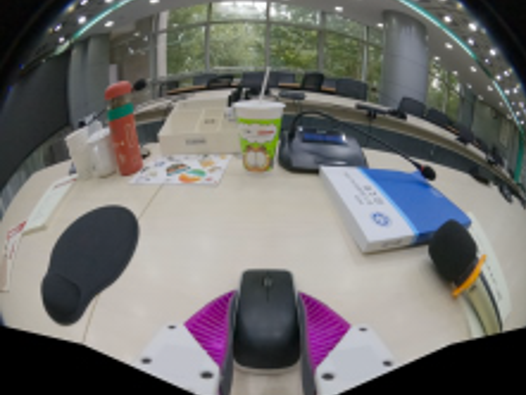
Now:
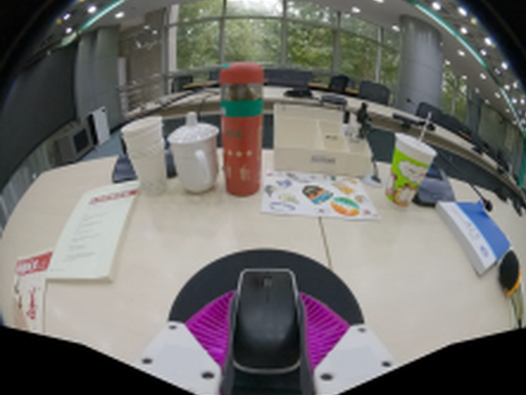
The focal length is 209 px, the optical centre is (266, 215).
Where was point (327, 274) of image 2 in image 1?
[130, 221]
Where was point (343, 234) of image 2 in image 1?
[170, 195]
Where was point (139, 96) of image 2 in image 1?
hidden
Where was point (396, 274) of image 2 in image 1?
[191, 228]
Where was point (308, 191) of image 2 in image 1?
[170, 167]
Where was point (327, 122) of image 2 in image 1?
[212, 109]
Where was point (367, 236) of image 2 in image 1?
[190, 197]
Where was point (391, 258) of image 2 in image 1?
[199, 214]
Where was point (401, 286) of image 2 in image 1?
[187, 238]
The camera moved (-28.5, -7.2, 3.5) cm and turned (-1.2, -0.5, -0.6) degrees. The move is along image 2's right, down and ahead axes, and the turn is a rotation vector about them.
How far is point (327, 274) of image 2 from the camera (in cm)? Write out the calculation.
Same point in image 1: (130, 221)
Lens distortion: too large to triangulate
Estimated depth ≈ 24.2 cm
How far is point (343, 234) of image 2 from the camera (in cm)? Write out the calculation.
Same point in image 1: (170, 195)
Lens distortion: too large to triangulate
Estimated depth ≈ 30.5 cm
